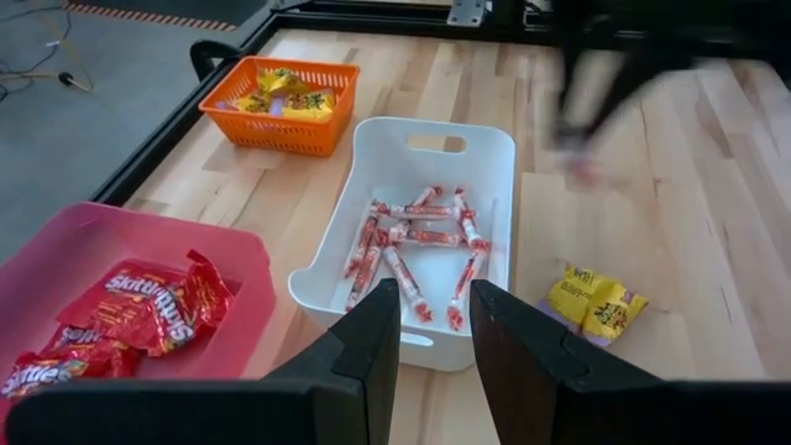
For the hand to aim right at the yellow packet located at (616, 304), up or down according to its camera? Answer in a sentence. Shift down, then it points at the yellow packet located at (616, 304).
What's the distance between the gripper's fingertips and the pink bin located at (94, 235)? Measure in millimetres. Roughly is fine. Tell me briefly. Close to 361 millimeters.
For alignment with the yellow packet located at (616, 304), what lateral step should the arm take? Measure in millimetres. Roughly is fine. Tell me briefly. 151 millimeters right, more or less.
Report the depth value at the yellow packet located at (616, 304). Measure in millimetres. Roughly is fine. Tell me briefly. The yellow packet located at (616, 304) sits about 296 millimeters away.
